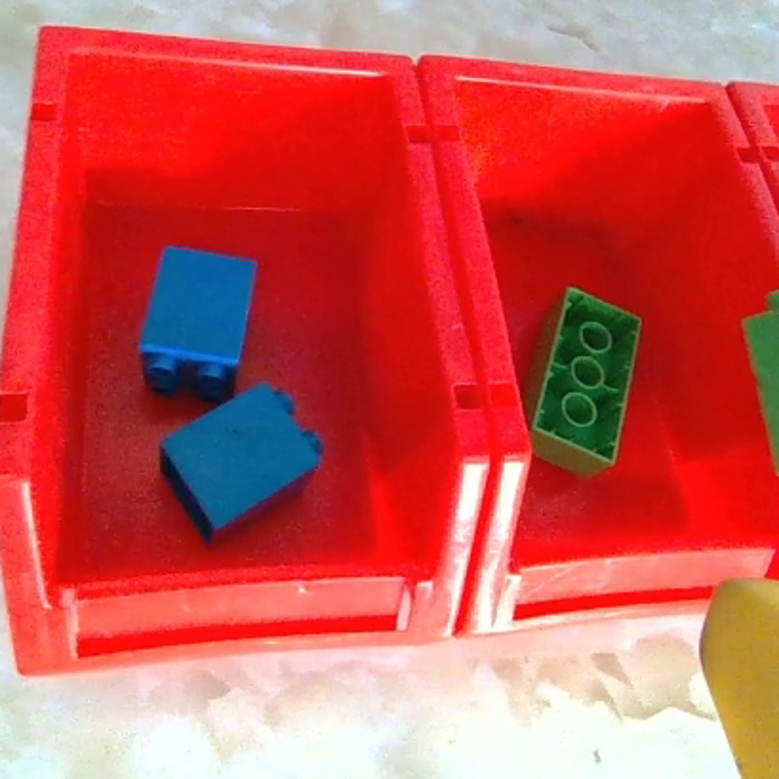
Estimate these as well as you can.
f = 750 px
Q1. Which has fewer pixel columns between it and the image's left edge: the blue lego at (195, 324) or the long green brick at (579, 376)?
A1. the blue lego

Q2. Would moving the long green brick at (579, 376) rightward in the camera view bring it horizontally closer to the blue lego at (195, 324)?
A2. no

